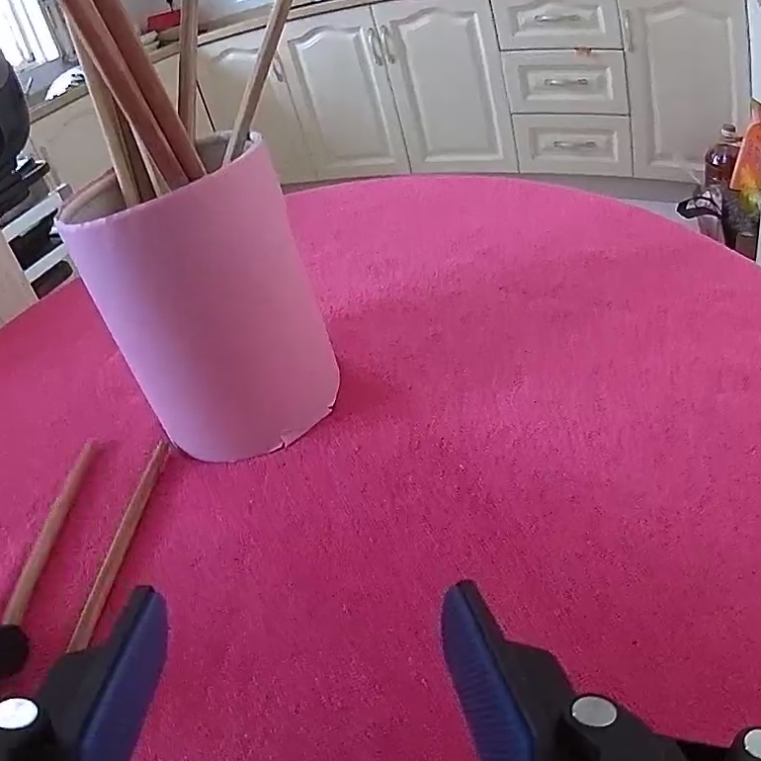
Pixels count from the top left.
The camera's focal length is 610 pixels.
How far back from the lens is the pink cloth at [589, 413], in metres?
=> 0.205 m from the camera.
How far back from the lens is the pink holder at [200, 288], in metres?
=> 0.191 m from the camera.
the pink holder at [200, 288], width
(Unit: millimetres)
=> It's about 72 mm across.
